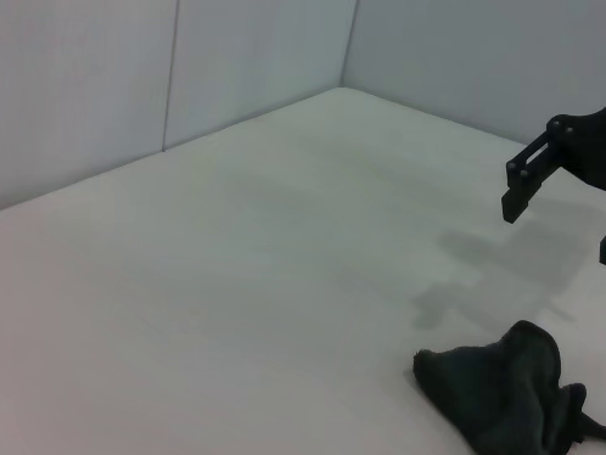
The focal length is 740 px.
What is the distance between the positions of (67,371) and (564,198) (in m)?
0.565

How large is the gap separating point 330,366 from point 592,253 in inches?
13.31

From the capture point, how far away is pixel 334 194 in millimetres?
682

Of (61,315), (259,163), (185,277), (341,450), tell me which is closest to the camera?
(341,450)

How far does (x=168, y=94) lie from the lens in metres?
0.669

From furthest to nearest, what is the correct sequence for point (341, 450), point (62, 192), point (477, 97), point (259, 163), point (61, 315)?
point (477, 97) > point (259, 163) > point (62, 192) > point (61, 315) > point (341, 450)

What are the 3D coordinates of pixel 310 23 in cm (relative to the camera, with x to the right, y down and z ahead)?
(0.9, -23.8, 86.3)

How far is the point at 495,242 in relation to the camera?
0.657 m

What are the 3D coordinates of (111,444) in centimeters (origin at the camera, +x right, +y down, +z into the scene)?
(-9.3, 10.6, 36.6)

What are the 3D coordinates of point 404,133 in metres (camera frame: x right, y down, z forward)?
(0.121, -0.112, 0.878)

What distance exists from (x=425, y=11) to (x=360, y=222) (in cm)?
40.5

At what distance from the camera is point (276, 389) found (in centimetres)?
42.4

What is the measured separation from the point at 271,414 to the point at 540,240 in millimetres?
373

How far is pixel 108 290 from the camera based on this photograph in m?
0.479

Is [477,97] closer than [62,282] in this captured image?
No

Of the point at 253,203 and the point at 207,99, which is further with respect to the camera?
the point at 207,99

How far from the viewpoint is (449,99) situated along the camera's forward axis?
95.2 centimetres

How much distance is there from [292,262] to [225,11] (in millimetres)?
278

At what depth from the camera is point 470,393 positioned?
0.436 metres

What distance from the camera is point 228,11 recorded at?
27.63 inches

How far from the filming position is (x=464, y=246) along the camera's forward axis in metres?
0.637

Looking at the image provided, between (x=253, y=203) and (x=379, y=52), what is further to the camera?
(x=379, y=52)

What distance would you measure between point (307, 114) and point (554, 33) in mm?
309
